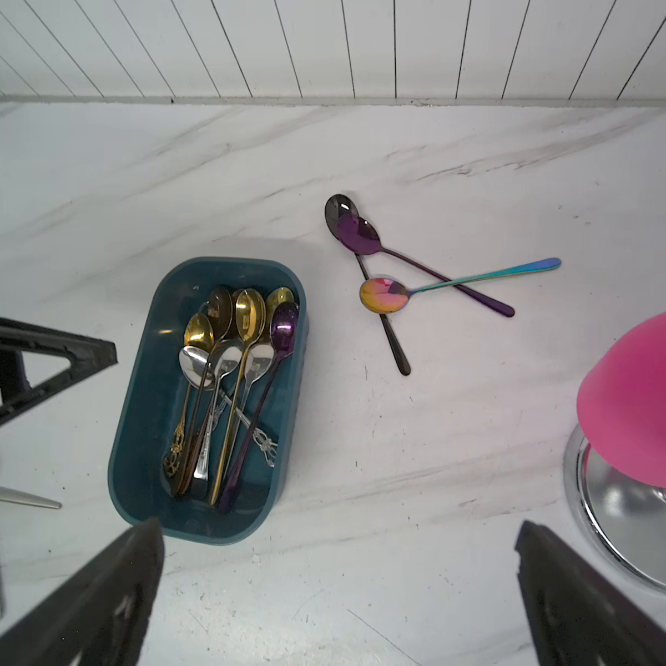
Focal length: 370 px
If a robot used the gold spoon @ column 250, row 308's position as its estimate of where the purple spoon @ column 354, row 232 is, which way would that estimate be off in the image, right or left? left
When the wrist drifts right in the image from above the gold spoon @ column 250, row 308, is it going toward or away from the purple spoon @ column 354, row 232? toward
